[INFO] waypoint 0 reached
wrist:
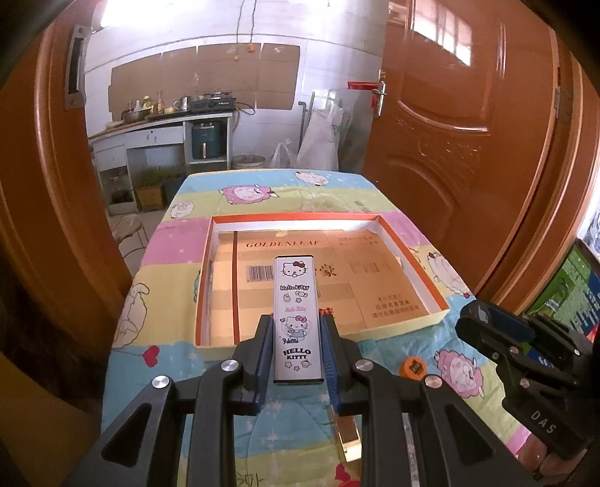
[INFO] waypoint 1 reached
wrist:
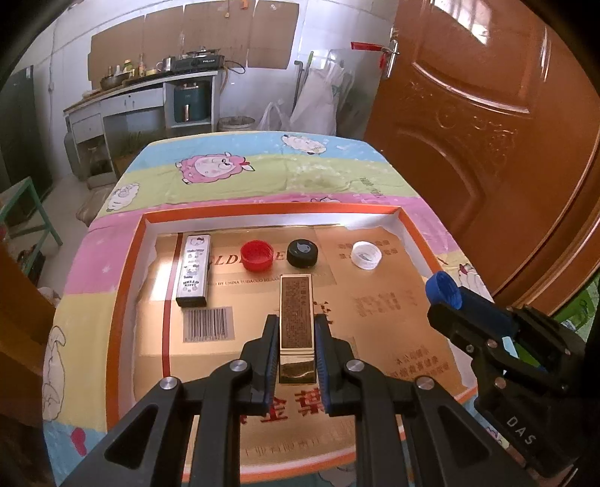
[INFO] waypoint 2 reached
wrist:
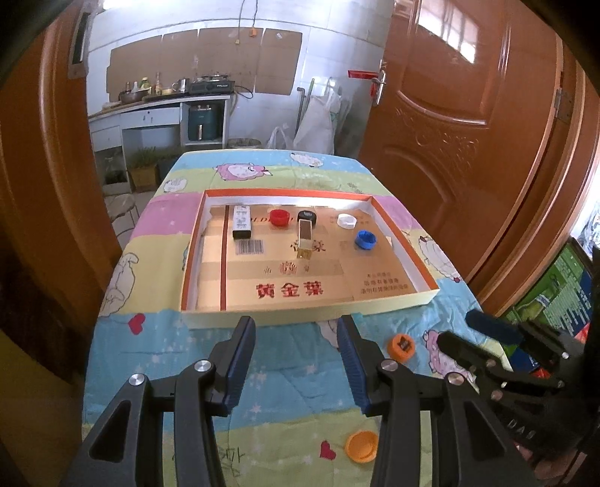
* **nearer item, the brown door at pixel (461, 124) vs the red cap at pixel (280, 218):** The red cap
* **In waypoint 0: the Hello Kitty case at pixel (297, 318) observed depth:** 5 inches
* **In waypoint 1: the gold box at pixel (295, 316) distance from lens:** 5 inches
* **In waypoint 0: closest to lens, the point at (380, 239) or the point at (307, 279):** The point at (307, 279)
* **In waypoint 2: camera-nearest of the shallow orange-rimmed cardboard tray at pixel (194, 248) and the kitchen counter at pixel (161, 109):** The shallow orange-rimmed cardboard tray
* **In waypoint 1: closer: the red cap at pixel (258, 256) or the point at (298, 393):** The point at (298, 393)
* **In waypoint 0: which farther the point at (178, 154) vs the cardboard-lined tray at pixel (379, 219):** The point at (178, 154)
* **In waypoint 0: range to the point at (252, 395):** 3 inches
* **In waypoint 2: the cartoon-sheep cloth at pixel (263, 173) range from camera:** 19 inches
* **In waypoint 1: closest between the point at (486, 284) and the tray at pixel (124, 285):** The tray at pixel (124, 285)
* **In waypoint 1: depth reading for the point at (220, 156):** 14 inches
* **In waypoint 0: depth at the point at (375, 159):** 39 inches
